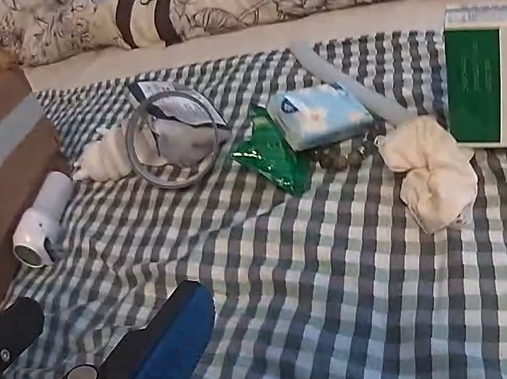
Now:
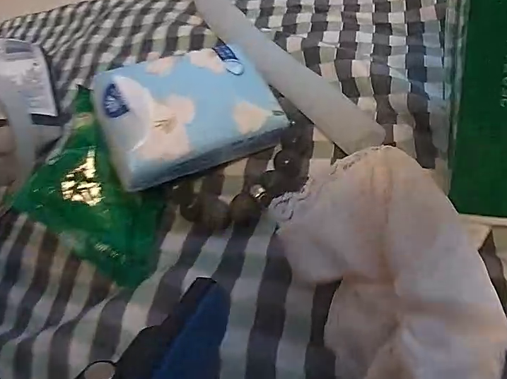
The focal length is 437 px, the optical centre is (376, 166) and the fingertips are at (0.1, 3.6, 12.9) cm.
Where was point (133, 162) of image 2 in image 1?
[303, 133]
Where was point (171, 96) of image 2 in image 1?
[314, 105]
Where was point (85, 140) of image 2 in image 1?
[266, 128]
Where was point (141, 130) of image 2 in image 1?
[305, 119]
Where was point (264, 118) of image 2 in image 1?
[361, 117]
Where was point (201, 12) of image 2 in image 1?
[305, 66]
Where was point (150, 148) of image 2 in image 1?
[310, 128]
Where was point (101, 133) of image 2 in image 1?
[276, 124]
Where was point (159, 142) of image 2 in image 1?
[313, 125]
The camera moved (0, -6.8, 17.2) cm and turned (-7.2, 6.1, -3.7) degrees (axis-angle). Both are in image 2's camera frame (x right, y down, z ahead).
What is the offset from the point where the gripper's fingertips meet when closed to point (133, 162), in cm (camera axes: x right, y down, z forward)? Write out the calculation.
Match in image 1: (303, 133)
Lens distortion: too large to triangulate
Estimated depth ≈ 13.8 cm
Right of the camera ≈ -8.6 cm
Down from the camera ≈ -0.1 cm
From the fingertips = (right, down, depth) - fingertips = (-8.6, -0.1, 13.8) - (0.1, 3.6, 12.9) = (-8.7, -3.7, 0.9) cm
Between the fingers? no
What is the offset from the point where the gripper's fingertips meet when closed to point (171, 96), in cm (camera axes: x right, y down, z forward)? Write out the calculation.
Match in image 1: (314, 105)
Lens distortion: too large to triangulate
Estimated depth ≈ 15.4 cm
Right of the camera ≈ -7.9 cm
Down from the camera ≈ -2.7 cm
From the fingertips = (right, down, depth) - fingertips = (-7.9, -2.7, 15.4) - (0.1, 3.6, 12.9) = (-8.0, -6.3, 2.5) cm
Between the fingers? no
